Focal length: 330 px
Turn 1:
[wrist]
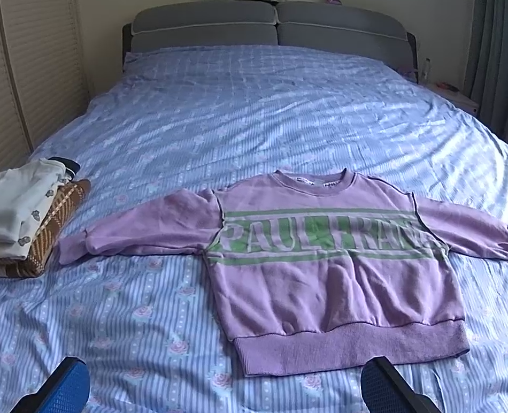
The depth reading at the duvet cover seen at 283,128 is 0.832 m.
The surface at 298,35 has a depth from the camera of 1.817 m.
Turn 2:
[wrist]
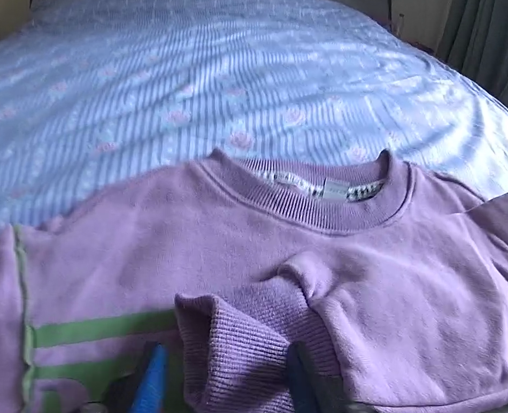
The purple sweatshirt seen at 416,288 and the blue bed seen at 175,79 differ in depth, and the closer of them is the purple sweatshirt.
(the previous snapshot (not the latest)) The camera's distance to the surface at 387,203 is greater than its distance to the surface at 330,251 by 0.094 m.
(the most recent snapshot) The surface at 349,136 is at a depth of 0.289 m.
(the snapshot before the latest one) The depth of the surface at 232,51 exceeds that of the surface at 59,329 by 1.292 m.
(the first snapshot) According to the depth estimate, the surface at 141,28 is 1.780 m from the camera.
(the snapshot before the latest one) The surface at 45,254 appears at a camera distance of 0.449 m.
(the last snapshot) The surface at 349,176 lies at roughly 0.230 m from the camera.
